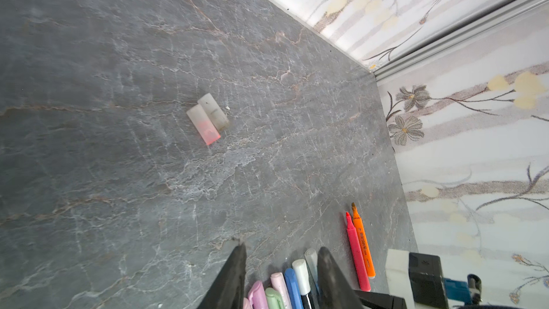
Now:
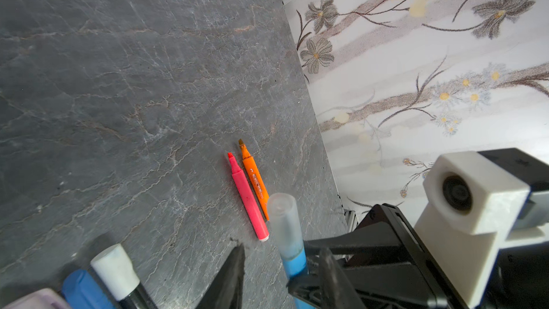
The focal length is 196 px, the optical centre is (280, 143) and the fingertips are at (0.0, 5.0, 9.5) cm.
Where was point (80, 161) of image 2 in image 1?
[290, 206]
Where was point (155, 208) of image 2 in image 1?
[312, 242]
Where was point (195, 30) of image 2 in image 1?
[331, 123]
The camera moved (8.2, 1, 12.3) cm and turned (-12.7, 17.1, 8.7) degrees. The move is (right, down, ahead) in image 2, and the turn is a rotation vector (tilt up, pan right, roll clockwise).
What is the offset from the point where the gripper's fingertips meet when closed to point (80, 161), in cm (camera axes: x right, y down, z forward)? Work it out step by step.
Same point in image 1: (290, 206)
Lens distortion: small
With the camera's turn undone = (290, 206) rotated by (12.7, -17.1, -8.7) degrees = (237, 164)
Parallax in x = 237 - 80 = 157 px
Pixels from centre = 237 - 280 = -43 px
Depth = (focal length × move right - pixels from centre × move ahead) / parallax = (196 × 8.2 - (-43) × 12.3) / 157 = (1607.2 - (-528.9)) / 157 = 2136.1 / 157 = 13.6 cm
Right of the camera = (x - centre x) × depth / focal length = (80 - 280) × 13.6 / 196 = -13.9 cm
Down from the camera = (y - centre y) × depth / focal length = (161 - 143) × 13.6 / 196 = 1.2 cm
From the fingertips = (right, down, depth) - fingertips = (-13.9, 1.2, 13.6) - (0.0, 5.0, 9.5) = (-13.9, -3.8, 4.1) cm
Between the fingers? no
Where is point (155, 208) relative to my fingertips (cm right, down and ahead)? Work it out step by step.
Same point in image 1: (312, 242)
Lens distortion: small
With the camera's turn undone = (312, 242) rotated by (12.7, -17.1, -8.7) degrees = (263, 190)
Parallax in x = 263 - 155 = 108 px
Pixels from centre = 263 - 280 = -17 px
Depth = (focal length × move right - pixels from centre × move ahead) / parallax = (196 × 8.2 - (-17) × 12.3) / 108 = (1607.2 - (-209.1)) / 108 = 1816.3 / 108 = 16.8 cm
Right of the camera ≈ -10.7 cm
Down from the camera ≈ 5.3 cm
From the fingertips = (right, down, depth) - fingertips = (-10.7, 5.3, 16.8) - (0.0, 5.0, 9.5) = (-10.7, 0.3, 7.3) cm
Between the fingers? no
